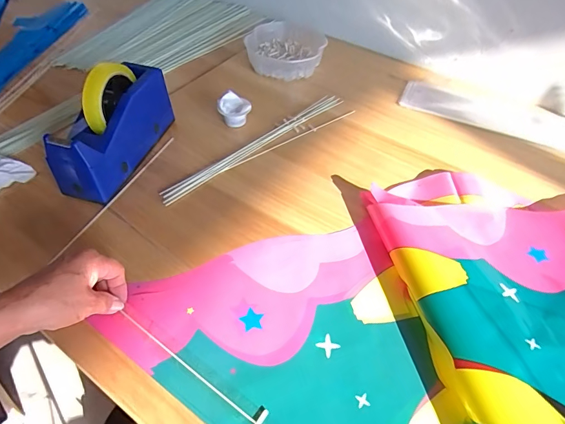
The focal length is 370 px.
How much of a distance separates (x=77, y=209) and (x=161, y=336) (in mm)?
225

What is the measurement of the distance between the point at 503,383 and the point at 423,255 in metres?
0.14

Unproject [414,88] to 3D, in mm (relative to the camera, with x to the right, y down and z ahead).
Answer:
(253, -236, 719)

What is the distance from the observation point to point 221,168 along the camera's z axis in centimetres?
55.5

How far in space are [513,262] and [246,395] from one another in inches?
13.34

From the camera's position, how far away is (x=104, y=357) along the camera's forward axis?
371 mm

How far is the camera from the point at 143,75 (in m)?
0.54

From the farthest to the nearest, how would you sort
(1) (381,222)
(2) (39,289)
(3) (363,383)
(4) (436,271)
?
(1) (381,222) > (4) (436,271) > (3) (363,383) > (2) (39,289)

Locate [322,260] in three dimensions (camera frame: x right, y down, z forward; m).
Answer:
(0.049, 0.060, 0.459)

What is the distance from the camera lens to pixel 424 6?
720 mm

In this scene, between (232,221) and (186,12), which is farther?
(186,12)

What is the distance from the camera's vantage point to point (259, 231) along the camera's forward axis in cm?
48.3

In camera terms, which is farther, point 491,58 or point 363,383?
point 491,58

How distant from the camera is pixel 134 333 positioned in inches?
15.40

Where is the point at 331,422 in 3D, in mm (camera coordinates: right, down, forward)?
(45, 193, 343)

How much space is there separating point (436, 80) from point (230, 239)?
0.56m

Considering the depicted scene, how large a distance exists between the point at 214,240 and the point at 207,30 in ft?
2.02

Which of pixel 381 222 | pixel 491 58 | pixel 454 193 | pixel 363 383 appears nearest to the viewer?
pixel 363 383

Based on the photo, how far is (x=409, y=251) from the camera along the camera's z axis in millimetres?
429

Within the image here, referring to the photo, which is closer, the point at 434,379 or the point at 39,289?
the point at 39,289

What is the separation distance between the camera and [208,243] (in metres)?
0.47

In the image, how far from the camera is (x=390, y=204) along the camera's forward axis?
18.84 inches
